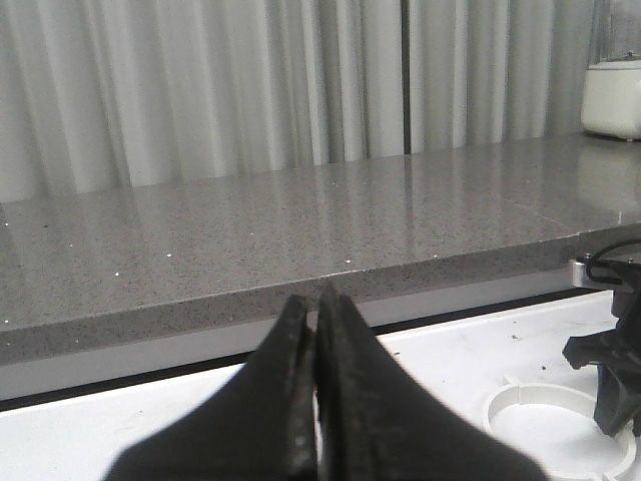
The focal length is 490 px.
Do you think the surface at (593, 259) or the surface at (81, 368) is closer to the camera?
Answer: Should be the surface at (593, 259).
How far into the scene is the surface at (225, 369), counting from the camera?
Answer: That's 591mm.
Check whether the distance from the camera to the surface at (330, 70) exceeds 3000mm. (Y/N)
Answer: N.
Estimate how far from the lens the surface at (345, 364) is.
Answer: Estimated at 80mm.
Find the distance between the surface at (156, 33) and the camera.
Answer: 1096mm.
